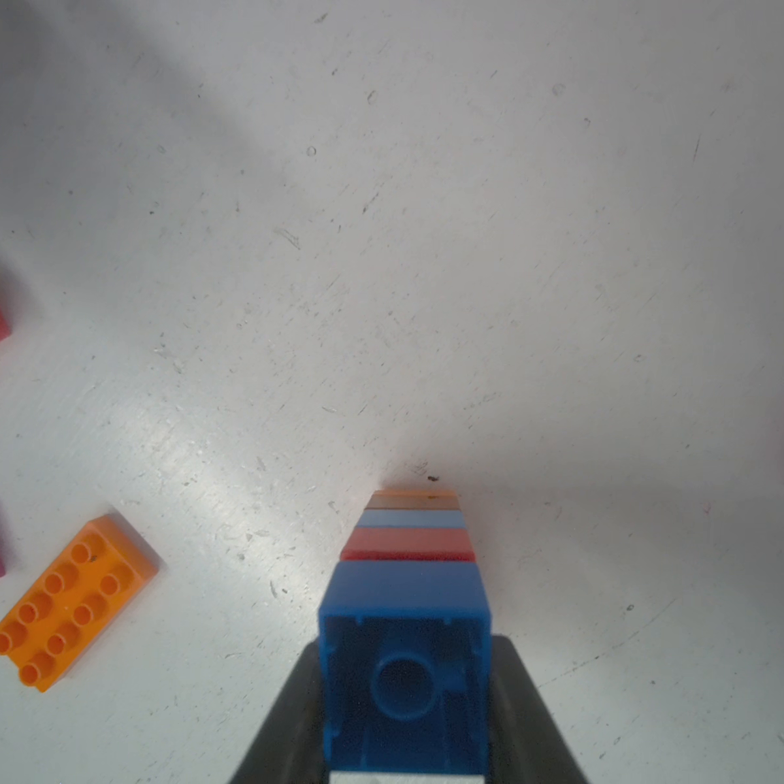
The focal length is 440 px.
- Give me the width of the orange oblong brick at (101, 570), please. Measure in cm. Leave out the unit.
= 3.0
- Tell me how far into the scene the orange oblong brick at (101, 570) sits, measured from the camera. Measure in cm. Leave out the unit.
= 17.2
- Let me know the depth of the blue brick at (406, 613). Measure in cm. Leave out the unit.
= 7.8
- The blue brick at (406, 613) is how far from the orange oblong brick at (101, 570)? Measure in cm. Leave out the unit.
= 15.0
